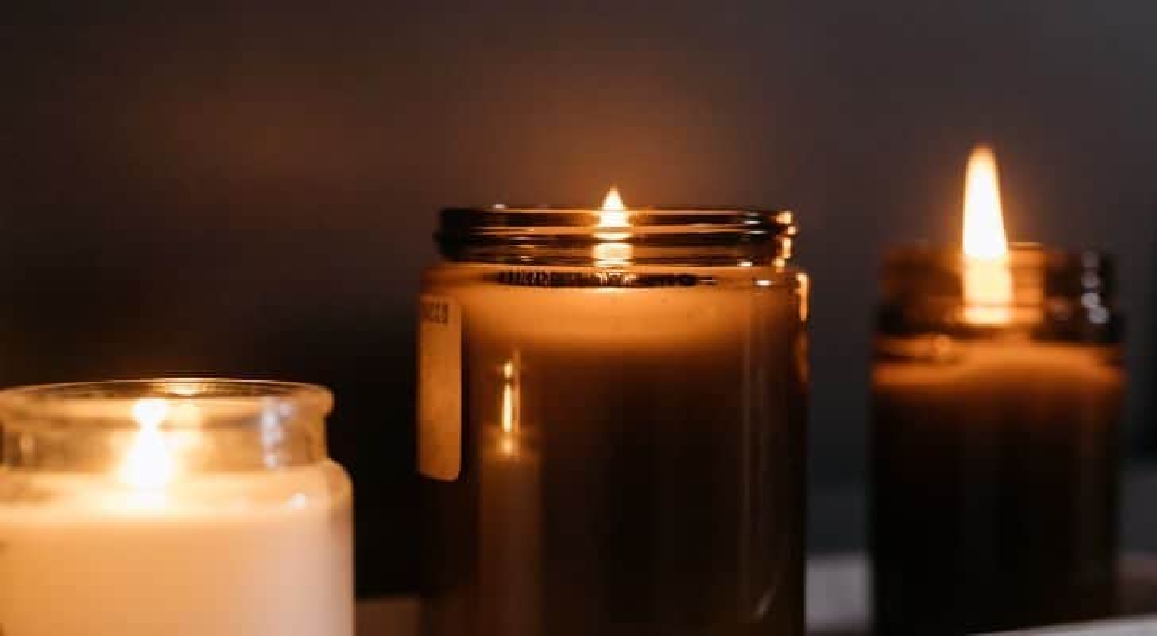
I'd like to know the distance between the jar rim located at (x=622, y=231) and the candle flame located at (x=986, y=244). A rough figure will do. 5in.
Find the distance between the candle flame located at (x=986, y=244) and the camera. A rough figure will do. 20in.
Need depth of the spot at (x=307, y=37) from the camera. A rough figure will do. 19in.
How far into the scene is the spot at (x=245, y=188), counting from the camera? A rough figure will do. 19in.
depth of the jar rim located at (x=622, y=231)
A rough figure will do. 17in.
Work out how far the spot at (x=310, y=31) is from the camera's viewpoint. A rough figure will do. 19in.
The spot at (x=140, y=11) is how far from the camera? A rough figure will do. 18in.
